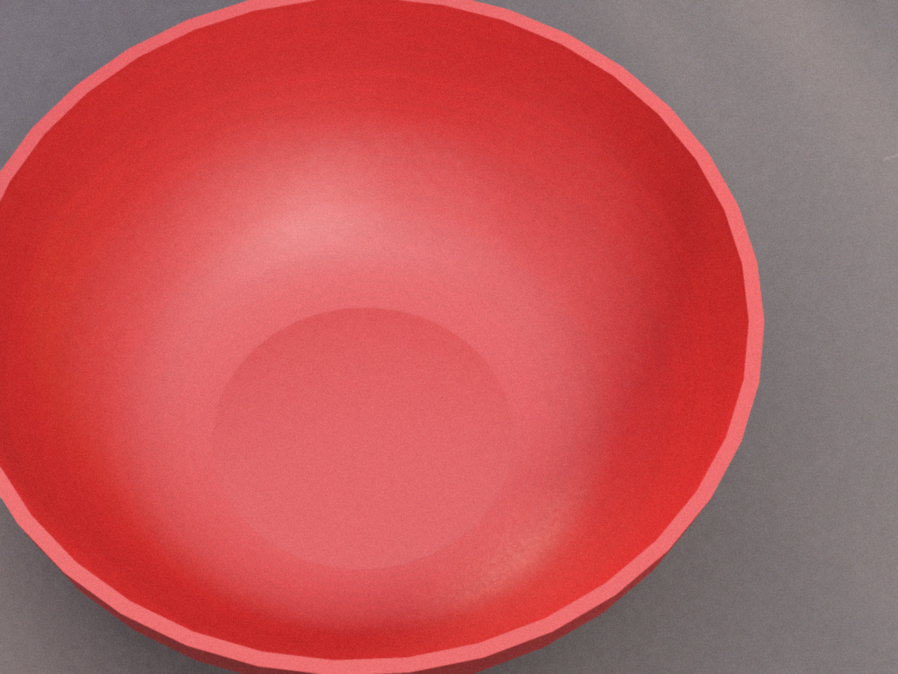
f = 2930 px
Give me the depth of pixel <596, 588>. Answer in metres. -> 0.568 m
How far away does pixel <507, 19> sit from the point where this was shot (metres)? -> 0.611 m
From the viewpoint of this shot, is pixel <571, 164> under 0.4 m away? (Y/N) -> N
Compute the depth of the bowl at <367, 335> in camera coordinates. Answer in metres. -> 0.630 m
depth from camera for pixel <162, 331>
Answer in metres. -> 0.623 m
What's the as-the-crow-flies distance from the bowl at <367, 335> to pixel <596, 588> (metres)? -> 0.092 m
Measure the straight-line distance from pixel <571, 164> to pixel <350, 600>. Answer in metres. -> 0.105 m
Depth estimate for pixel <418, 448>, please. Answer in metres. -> 0.615 m
